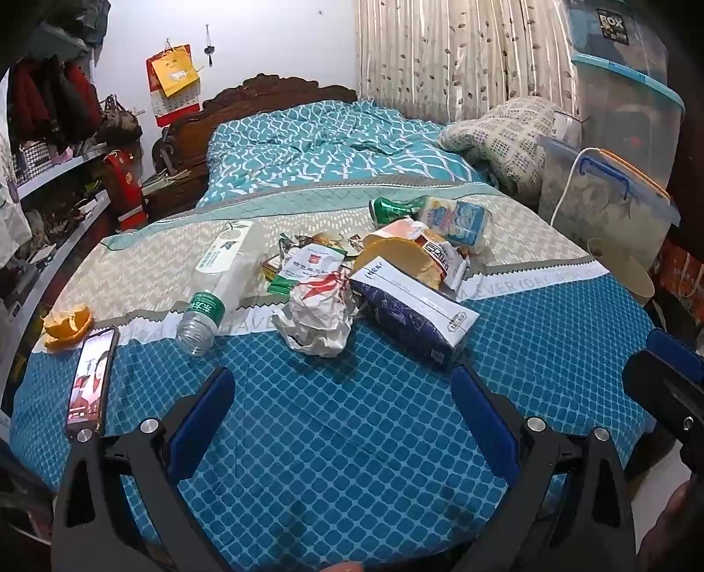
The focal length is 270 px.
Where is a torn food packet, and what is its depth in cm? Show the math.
Position in the image: (313, 324)
Edges: (305, 281), (326, 356)
Span in pixels = sqrt((326 - 305)**2 + (356 - 281)**2) = 78 px
Physical span ~ 6.9 cm
Distance from the camera = focal length * physical span / span in pixels = 270 * 6.9 / 78 = 23.9 cm
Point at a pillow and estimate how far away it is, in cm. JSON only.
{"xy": [504, 137], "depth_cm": 62.2}
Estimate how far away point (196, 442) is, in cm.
7.0
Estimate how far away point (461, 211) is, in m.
0.35
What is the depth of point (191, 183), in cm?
150.6
